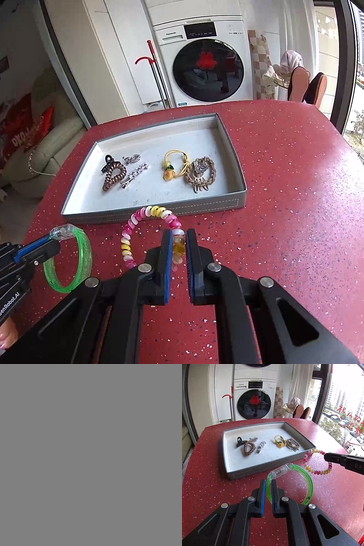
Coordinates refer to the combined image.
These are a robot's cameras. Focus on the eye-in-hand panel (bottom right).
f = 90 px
The estimated depth of the spot at pixel x=309, y=511 from the camera is 0.058 metres.
The z-distance from the camera to the spot at pixel x=318, y=455 is 0.310 metres.
Ranking the spot at pixel x=197, y=467 and the spot at pixel x=258, y=521 by depth, the farther comes out as the spot at pixel x=197, y=467.
Looking through the camera, the spot at pixel x=240, y=480 is about 0.199 metres away.
The spot at pixel x=251, y=406 and the spot at pixel x=324, y=493 differ in depth, and the closer of them is the spot at pixel x=324, y=493.
The real-world distance between the spot at pixel x=258, y=521 and the spot at pixel x=251, y=406 is approximately 1.277 metres.
Measured point to point, the spot at pixel x=324, y=493 and the spot at pixel x=318, y=455 are 0.162 metres apart.
